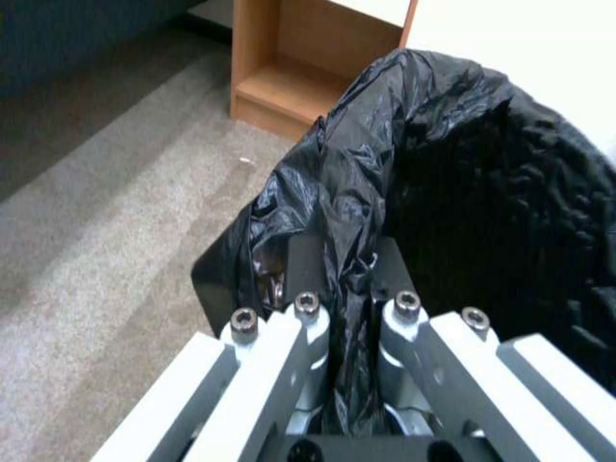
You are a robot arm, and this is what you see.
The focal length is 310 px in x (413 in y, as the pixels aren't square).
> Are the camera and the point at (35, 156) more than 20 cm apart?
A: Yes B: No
A
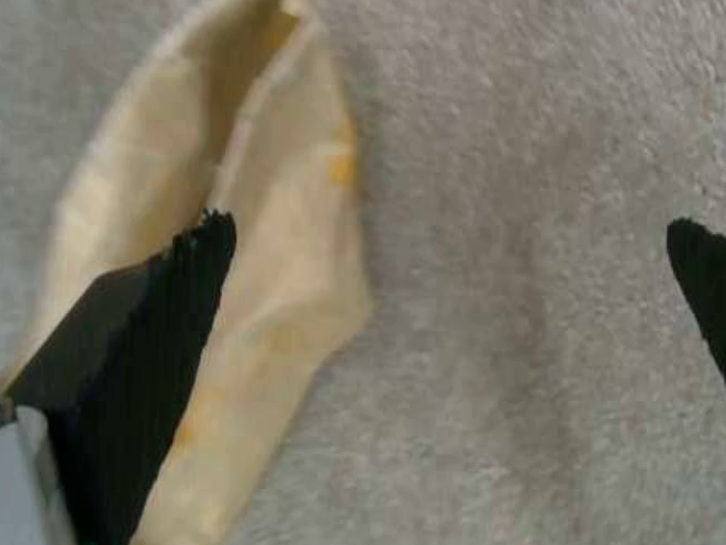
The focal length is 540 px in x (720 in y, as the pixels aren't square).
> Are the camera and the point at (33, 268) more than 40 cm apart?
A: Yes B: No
B
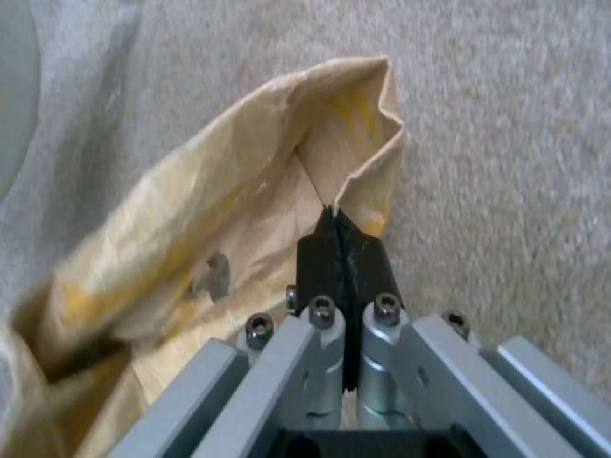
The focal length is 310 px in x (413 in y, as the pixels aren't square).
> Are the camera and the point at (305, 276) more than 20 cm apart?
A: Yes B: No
B
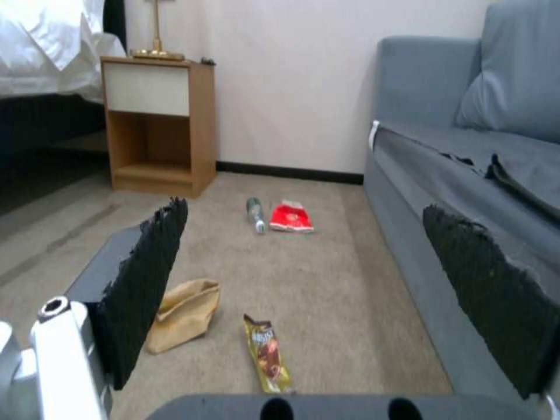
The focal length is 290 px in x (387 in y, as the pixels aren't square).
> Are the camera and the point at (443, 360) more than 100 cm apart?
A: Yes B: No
B
